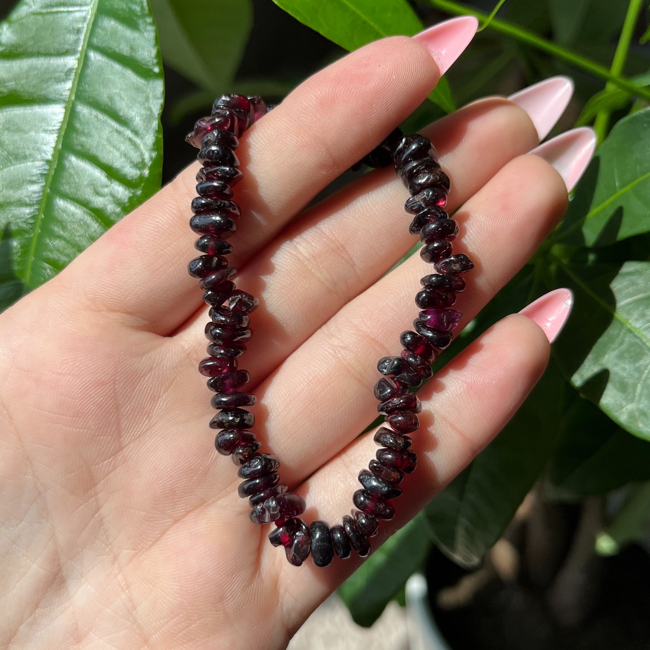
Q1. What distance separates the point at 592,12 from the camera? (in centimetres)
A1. Approximately 19.0 centimetres.

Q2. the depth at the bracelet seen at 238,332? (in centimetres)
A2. It's about 16.5 centimetres away.

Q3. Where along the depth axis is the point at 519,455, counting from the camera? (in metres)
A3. 0.181 metres or so.

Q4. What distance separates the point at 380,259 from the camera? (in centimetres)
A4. Maybe 17.9 centimetres.

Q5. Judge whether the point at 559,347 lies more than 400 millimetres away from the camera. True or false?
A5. False.

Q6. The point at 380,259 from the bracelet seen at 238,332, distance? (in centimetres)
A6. Around 3.2 centimetres, point to point.

